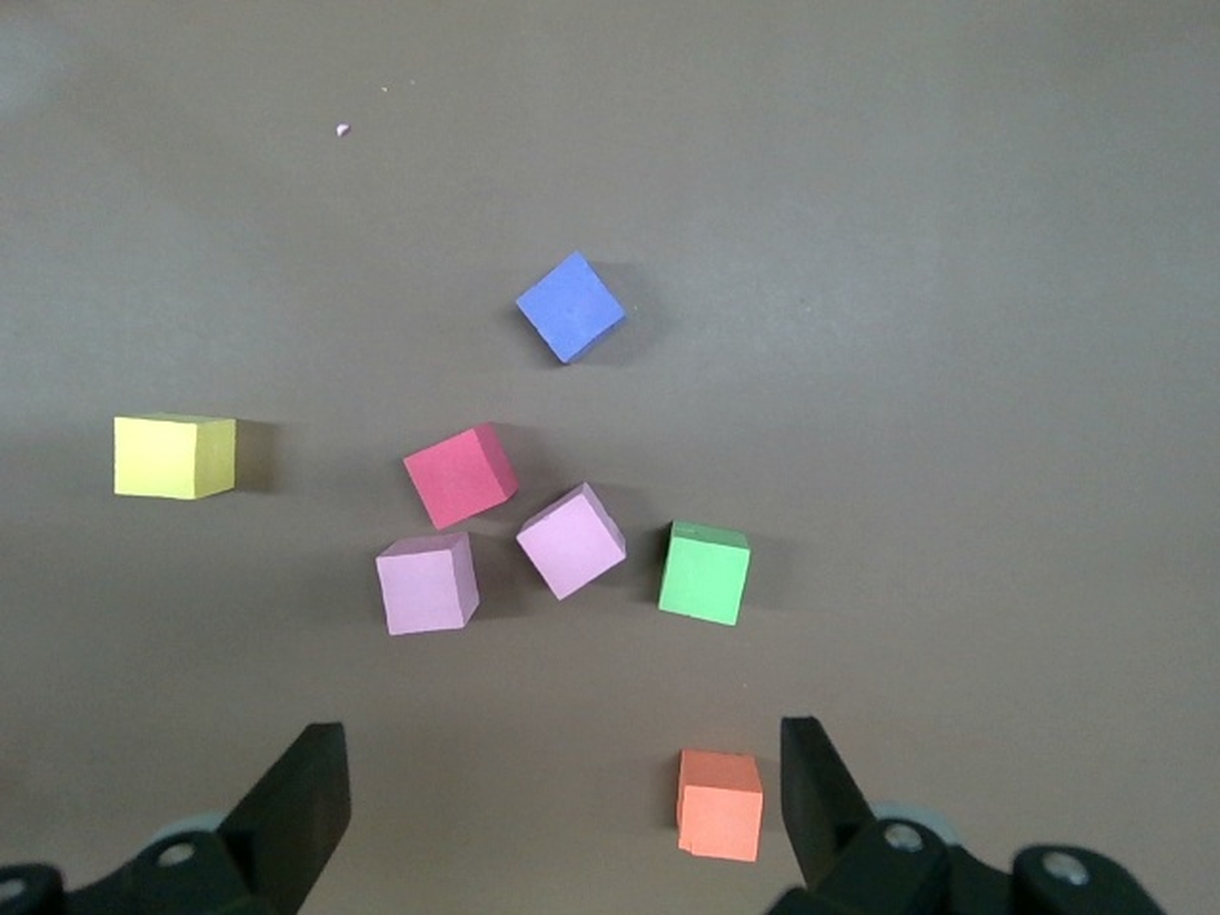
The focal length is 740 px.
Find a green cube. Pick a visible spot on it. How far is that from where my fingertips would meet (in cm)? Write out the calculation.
Where the fingertips would meet: at (566, 729), depth ≈ 16.4 cm
Green cube: at (706, 570), depth ≈ 56.0 cm
Ahead = object depth - fingertip depth = 56.0 - 16.4 = 39.6 cm
Right of the fingertips ≈ 8.0 cm
Down from the fingertips ≈ 2.4 cm
Total distance = sqrt(ahead^2 + right^2 + down^2) = sqrt(39.6^2 + 8.0^2 + 2.4^2) = 40.5 cm
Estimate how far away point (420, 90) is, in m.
0.574
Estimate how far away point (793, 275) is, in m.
0.582
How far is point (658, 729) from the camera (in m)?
0.634
